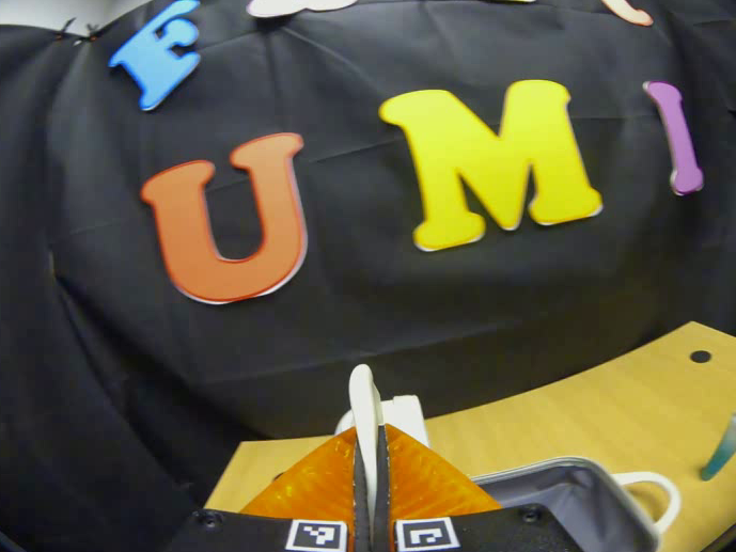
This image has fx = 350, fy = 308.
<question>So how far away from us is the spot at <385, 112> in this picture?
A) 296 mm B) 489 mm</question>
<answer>B) 489 mm</answer>
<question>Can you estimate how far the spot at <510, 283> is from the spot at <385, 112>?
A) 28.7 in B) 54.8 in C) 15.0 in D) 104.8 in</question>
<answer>C) 15.0 in</answer>
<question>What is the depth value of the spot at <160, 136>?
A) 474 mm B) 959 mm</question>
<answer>A) 474 mm</answer>
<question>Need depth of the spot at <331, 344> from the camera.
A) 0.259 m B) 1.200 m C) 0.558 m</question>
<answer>C) 0.558 m</answer>
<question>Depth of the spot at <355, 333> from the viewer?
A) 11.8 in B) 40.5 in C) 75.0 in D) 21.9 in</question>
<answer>D) 21.9 in</answer>
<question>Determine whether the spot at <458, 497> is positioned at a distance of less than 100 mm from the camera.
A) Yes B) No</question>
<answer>A) Yes</answer>
